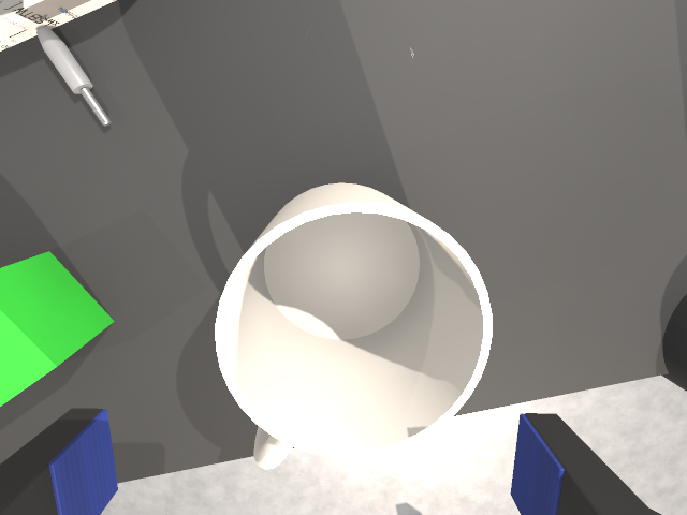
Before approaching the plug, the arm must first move 115 millimeters left and 112 millimeters up.
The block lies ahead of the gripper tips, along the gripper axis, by 79 millimeters.
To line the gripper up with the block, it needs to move 127 millimeters left.
